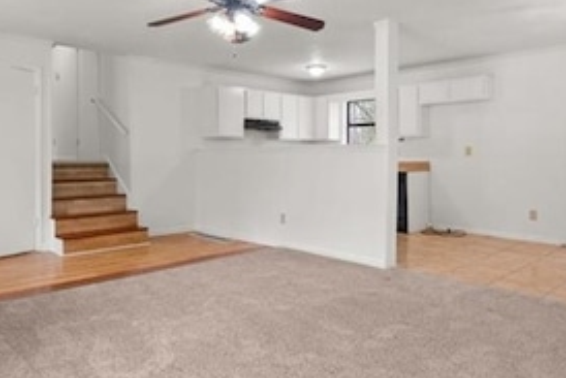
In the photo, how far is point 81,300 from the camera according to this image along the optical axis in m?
3.72

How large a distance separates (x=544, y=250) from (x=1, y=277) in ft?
19.1

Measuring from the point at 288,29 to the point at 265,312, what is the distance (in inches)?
126

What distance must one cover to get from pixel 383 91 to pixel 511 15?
142cm

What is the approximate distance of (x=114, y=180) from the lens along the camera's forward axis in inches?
266

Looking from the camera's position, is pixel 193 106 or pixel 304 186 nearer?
pixel 304 186

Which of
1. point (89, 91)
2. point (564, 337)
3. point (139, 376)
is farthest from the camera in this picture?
point (89, 91)

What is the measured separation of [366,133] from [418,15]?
408 centimetres

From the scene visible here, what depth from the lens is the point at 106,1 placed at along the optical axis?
13.8ft

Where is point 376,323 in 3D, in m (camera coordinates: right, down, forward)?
(0.60, 0.88, 3.32)

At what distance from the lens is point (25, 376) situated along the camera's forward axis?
2.45m

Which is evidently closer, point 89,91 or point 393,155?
point 393,155

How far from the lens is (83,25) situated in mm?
5005

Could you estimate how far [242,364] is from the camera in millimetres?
2636

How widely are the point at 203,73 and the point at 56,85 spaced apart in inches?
99.8

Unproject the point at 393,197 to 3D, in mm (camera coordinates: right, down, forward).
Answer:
(1072, 68, 4945)

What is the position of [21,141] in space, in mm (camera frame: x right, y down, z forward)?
(-2988, -548, 5372)

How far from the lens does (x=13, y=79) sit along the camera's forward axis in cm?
527

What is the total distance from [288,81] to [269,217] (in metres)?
3.60

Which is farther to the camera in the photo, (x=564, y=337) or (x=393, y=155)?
(x=393, y=155)

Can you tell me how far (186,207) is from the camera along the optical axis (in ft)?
23.5

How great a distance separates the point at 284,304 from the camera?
3.68 m

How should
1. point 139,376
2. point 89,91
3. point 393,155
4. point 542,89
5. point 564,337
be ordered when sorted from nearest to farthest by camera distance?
1. point 139,376
2. point 564,337
3. point 393,155
4. point 542,89
5. point 89,91
